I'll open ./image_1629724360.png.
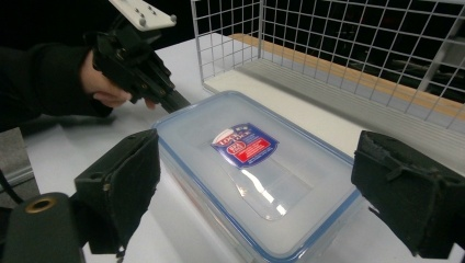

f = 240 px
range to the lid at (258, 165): 21.2 cm
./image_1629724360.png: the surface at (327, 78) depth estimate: 43.5 cm
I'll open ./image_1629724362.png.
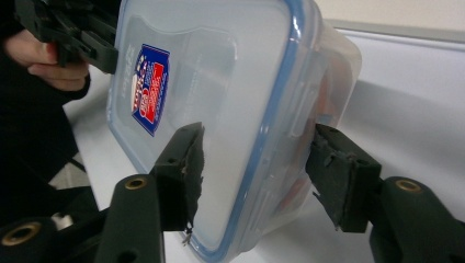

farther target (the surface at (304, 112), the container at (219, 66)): the container at (219, 66)
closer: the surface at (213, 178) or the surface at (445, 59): the surface at (213, 178)
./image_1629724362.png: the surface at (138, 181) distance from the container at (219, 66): 6.0 cm
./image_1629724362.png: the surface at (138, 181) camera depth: 6.9 cm
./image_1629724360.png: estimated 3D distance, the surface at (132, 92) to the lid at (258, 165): 17.3 cm
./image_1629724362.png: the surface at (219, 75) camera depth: 10.5 cm
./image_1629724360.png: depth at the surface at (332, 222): 16.9 cm
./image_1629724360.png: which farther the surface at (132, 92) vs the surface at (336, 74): the surface at (336, 74)
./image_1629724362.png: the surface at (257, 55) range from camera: 8.5 cm
